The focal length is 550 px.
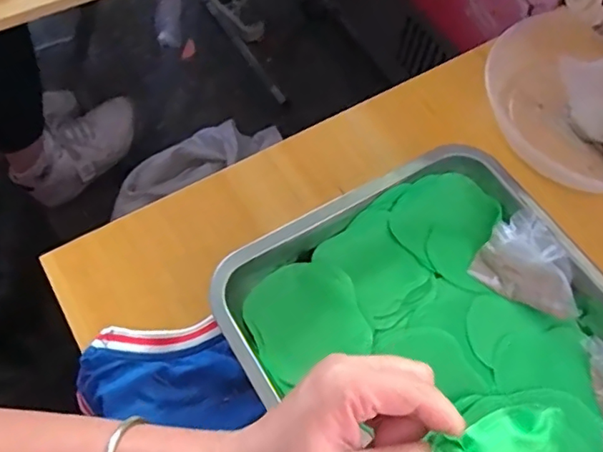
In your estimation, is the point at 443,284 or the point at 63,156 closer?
the point at 443,284

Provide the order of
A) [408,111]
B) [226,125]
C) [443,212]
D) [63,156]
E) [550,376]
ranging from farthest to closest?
[63,156] → [226,125] → [408,111] → [443,212] → [550,376]

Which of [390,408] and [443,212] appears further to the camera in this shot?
[443,212]

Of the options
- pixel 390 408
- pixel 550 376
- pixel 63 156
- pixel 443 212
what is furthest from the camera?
pixel 63 156

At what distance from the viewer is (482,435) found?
24.4 centimetres

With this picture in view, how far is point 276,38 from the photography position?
125.1cm

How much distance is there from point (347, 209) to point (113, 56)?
1.008 meters

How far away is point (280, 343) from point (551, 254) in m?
0.222

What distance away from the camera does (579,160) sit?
547mm

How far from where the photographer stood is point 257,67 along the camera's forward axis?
4.026ft

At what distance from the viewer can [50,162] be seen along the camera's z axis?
92.0 centimetres

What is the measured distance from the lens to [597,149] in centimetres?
53.8

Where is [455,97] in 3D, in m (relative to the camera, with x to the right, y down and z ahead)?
(0.159, -0.133, 0.566)

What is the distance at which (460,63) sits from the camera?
0.580m

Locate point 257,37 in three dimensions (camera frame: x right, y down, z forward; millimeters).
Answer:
(-106, -449, 1307)

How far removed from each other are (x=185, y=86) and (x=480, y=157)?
0.916 meters

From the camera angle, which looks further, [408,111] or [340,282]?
[408,111]

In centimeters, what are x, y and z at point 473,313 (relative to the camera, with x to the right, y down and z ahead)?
(13.4, 6.8, 42.5)

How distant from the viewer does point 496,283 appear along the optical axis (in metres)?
0.441

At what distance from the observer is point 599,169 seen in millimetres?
532

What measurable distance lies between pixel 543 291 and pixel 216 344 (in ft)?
0.837

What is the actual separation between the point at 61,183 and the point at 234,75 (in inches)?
18.41

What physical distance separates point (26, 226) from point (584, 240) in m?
0.645
